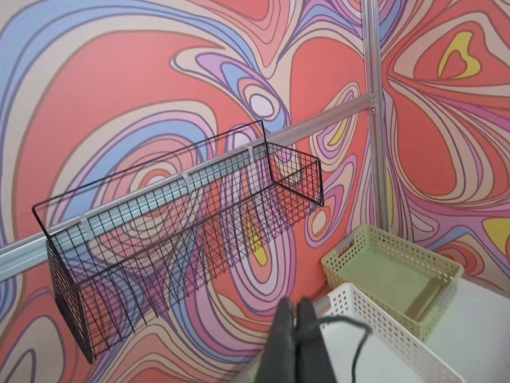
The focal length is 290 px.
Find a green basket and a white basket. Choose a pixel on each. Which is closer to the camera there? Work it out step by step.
Green basket: pixel (407, 278), depth ≈ 79.0 cm
White basket: pixel (407, 381), depth ≈ 56.5 cm
Compare the depths: 56.5 < 79.0
Answer: white basket
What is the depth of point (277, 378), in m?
0.063
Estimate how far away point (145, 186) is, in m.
0.469
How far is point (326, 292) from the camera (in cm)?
82.0
